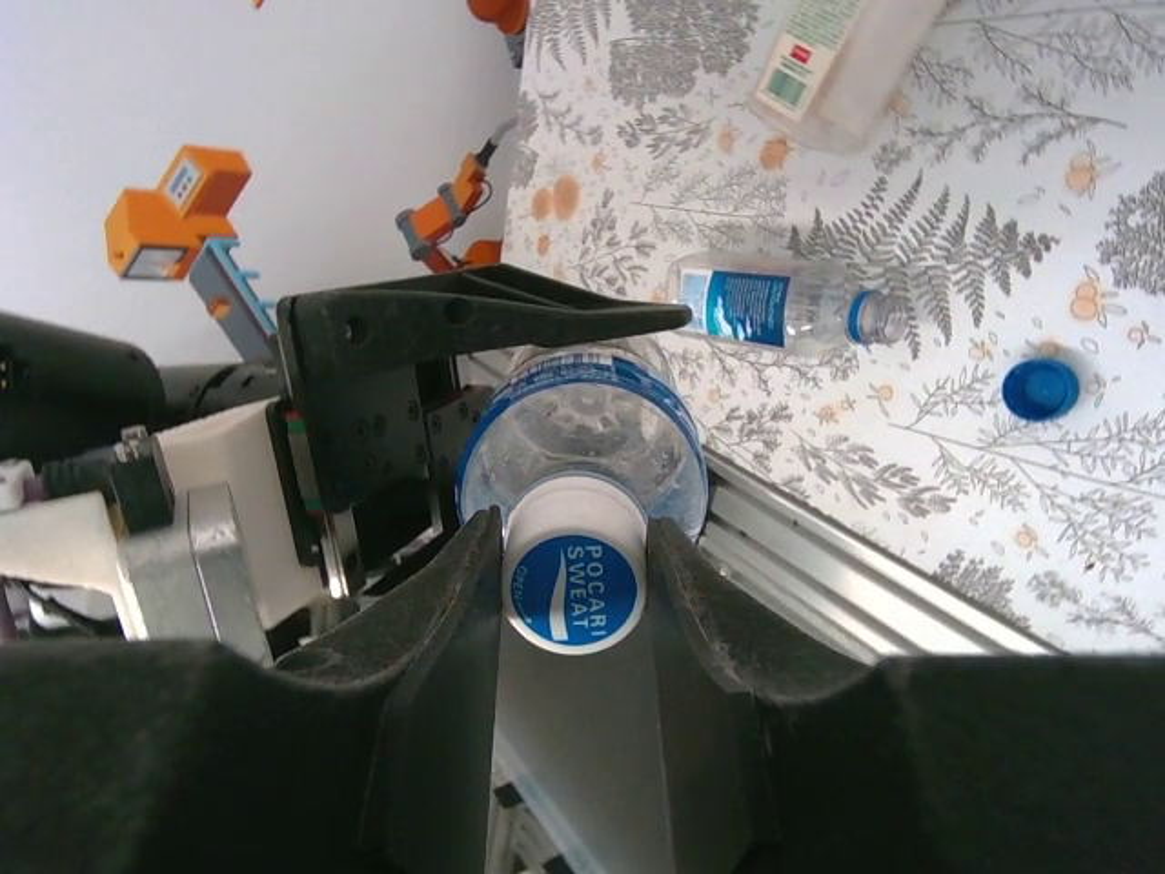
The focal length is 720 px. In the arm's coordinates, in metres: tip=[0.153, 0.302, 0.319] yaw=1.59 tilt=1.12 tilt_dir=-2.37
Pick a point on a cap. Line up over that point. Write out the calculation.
Cap: at (576, 587)
Where the gripper would land: (1128, 421)
Error right in the picture ≈ 0.013 m (measured in the arm's xy plane; from this camera angle, the point appears left of the landing spot)
Error up in the picture ≈ -0.007 m
Picture right, in the arm's axes = (cos(yaw), sin(yaw)) = (cos(1.59), sin(1.59)) = (-0.019, 1.000)
Picture up, in the arm's axes = (-sin(yaw), cos(yaw)) = (-1.000, -0.019)
Move = error right · picture right + error up · picture up = 0.013 · (-0.019, 1.000) + (-0.007) · (-1.000, -0.019) = (0.007, 0.013) m
New position = tip + move = (0.153, 0.302) + (0.007, 0.013) = (0.160, 0.315) m
Length of the move = √(0.007² + 0.013²) = 0.015 m
Already lined up (within 0.02 m)? 0.015 < 0.02, so yes
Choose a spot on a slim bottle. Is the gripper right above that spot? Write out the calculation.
Slim bottle: at (838, 64)
Where the gripper would land: (1128, 421)
Error right in the picture ≈ -0.123 m
Error up in the picture ≈ 0.175 m
Picture right, in the arm's axes = (cos(yaw), sin(yaw)) = (cos(1.59), sin(1.59)) = (-0.019, 1.000)
Picture up, in the arm's axes = (-sin(yaw), cos(yaw)) = (-1.000, -0.019)
Move = error right · picture right + error up · picture up = -0.123 · (-0.019, 1.000) + 0.175 · (-1.000, -0.019) = (-0.173, -0.126) m
New position = tip + move = (0.153, 0.302) + (-0.173, -0.126) = (-0.020, 0.176) m
Length of the move = √((-0.173)² + (-0.126)²) = 0.214 m
Lined up (within 0.02 m)? 0.214 ≥ 0.02, so no
